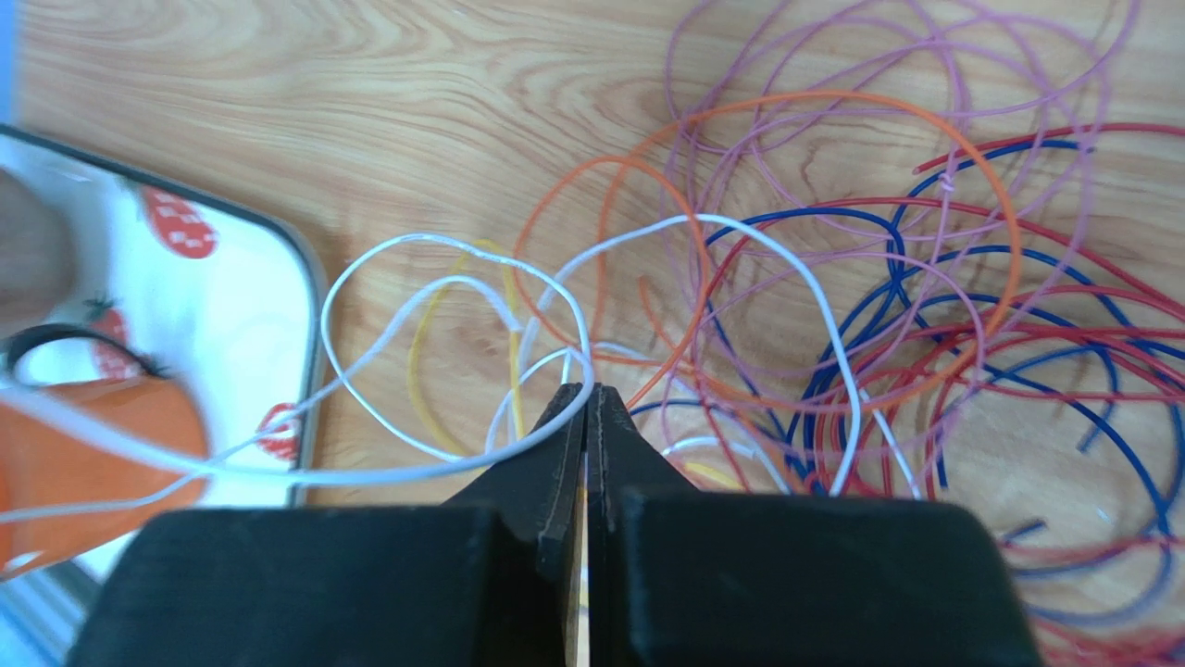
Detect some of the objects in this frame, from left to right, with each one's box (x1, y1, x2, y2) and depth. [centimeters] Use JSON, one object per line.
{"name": "orange object", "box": [0, 376, 208, 578], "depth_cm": 26.4}
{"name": "white tray", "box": [0, 126, 325, 507], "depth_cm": 31.5}
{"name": "yellow wire", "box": [406, 239, 525, 455], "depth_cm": 26.4}
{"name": "purple wire", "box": [664, 0, 1140, 378], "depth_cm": 19.3}

